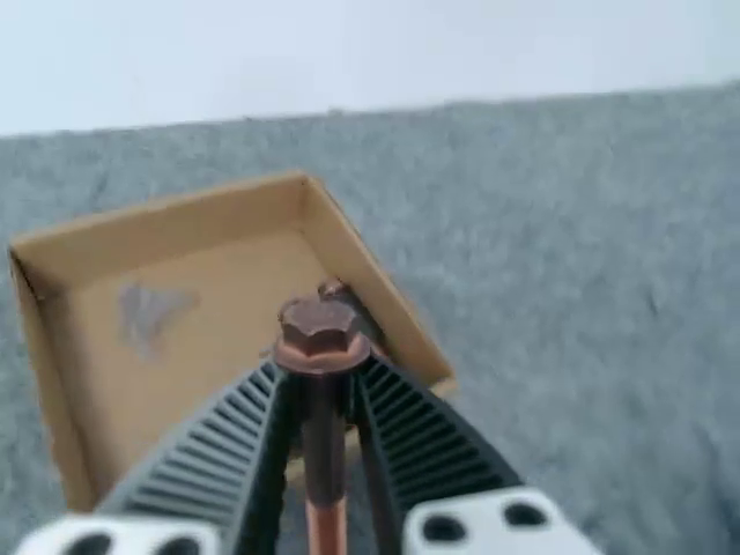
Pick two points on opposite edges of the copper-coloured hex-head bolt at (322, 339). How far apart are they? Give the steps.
Real size ~ 1.7 cm
Opposite edges: (322, 300), (322, 372)
Apparent size = 372 - 300 = 72 px
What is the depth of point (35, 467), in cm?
23.8
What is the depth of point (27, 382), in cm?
26.4
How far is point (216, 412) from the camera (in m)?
0.099
